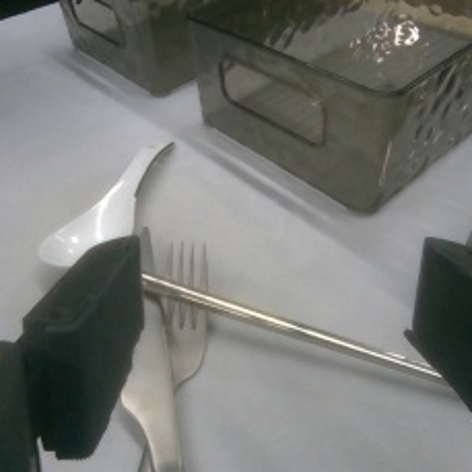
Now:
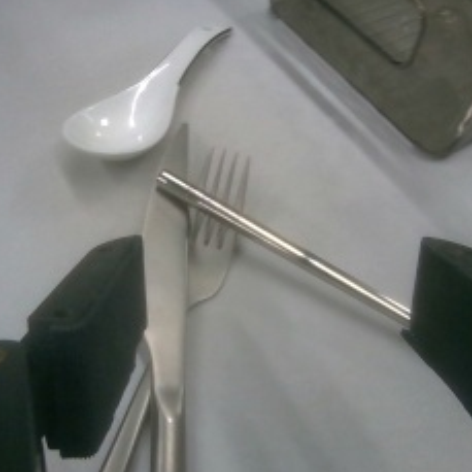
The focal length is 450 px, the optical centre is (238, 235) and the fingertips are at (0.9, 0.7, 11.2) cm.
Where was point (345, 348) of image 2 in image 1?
[326, 394]
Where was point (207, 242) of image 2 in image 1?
[182, 325]
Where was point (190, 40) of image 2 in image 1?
[139, 158]
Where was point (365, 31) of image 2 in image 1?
[284, 125]
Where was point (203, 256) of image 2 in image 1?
[180, 338]
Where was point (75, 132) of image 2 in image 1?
[49, 253]
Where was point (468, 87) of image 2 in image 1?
[376, 152]
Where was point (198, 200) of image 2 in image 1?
[168, 290]
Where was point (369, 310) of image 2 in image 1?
[342, 356]
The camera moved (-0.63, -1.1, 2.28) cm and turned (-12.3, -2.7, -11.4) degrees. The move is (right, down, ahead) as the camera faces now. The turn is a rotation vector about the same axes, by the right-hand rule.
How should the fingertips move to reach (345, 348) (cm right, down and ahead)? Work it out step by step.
In image 1: (326, 394)
Lens distortion: small
Without the rotation = (326, 394) rotated by (12.3, 2.7, 11.4) degrees = (320, 308)
Shift in y = 308 - 348 = -40 px
Pixels from centre = 308 - 235 = 73 px
Depth = (focal length · move down - pixels from centre · move ahead) / shift = (450 · (-1.1) - 73 · 2.28) / (-40) = (-495 - 166.44) / (-40) = -661.44 / (-40) = 16.5 cm
Right of the camera = (x - centre x) · depth / focal length = (345 - 238) · 16.5 / 450 = 3.9 cm
Down from the camera = (y - centre y) · depth / focal length = (348 - 235) · 16.5 / 450 = 4.1 cm
From the fingertips = (right, down, depth) - fingertips = (3.9, 4.1, 16.5) - (0.9, 0.7, 11.2) = (3.0, 3.4, 5.3) cm
Would the fingertips close on that exact spot? no
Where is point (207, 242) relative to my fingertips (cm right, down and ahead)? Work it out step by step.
In image 1: (182, 325)
Lens distortion: small
Without the rotation = (182, 325) rotated by (12.3, 2.7, 11.4) degrees = (197, 217)
Shift in y = 217 - 242 = -25 px
Pixels from centre = 217 - 235 = -18 px
Depth = (focal length · move down - pixels from centre · move ahead) / shift = (450 · (-1.1) - (-18) · 2.28) / (-25) = (-495 - (-41.04)) / (-25) = -453.96 / (-25) = 18.2 cm
Right of the camera = (x - centre x) · depth / focal length = (207 - 238) · 18.2 / 450 = -1.3 cm
Down from the camera = (y - centre y) · depth / focal length = (242 - 235) · 18.2 / 450 = 0.3 cm
From the fingertips = (right, down, depth) - fingertips = (-1.3, 0.3, 18.2) - (0.9, 0.7, 11.2) = (-2.2, -0.4, 7.0) cm
Would the fingertips close on that exact spot? no
